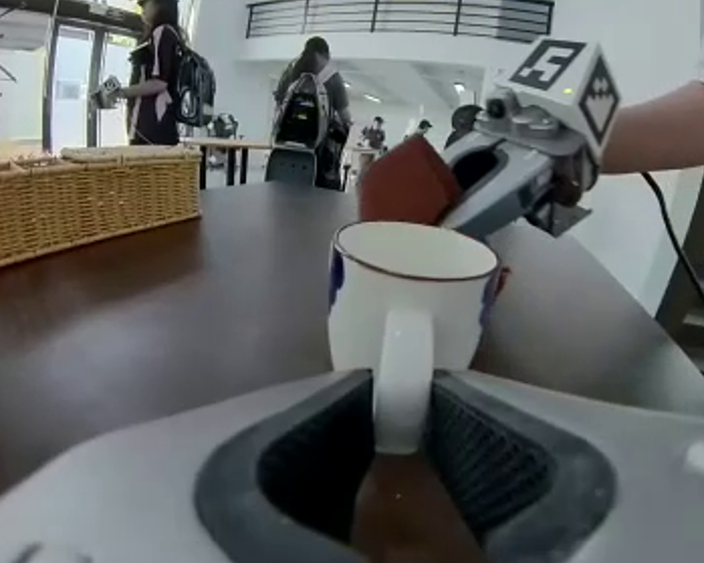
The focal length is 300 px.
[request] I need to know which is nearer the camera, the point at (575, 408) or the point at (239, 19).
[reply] the point at (575, 408)
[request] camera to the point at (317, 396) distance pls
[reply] approx. 93 millimeters
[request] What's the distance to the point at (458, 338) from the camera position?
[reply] approx. 124 millimeters
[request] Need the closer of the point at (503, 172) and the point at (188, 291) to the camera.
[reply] the point at (503, 172)
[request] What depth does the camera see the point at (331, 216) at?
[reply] approx. 550 millimeters
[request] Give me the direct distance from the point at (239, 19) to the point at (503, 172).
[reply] approx. 7009 millimeters
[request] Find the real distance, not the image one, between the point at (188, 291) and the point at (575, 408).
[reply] approx. 284 millimeters
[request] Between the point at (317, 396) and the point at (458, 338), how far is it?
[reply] approx. 64 millimeters
